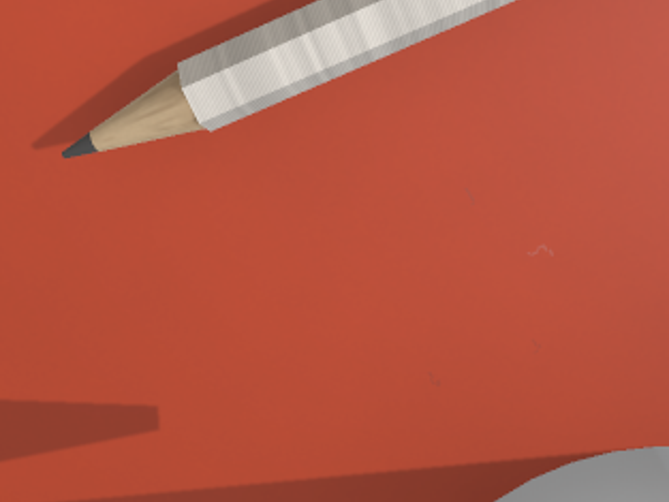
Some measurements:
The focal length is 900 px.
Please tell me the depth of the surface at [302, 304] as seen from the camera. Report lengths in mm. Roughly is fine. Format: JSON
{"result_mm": 124}

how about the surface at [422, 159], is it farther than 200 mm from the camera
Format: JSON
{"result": false}

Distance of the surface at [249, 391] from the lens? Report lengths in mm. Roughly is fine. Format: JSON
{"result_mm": 129}

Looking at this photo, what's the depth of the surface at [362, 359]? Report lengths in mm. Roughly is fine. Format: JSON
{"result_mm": 128}

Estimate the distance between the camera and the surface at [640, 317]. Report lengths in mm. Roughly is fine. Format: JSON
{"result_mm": 127}

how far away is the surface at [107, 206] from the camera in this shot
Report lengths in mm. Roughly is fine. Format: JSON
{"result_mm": 117}

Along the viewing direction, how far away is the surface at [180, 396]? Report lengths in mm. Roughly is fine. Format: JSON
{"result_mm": 129}

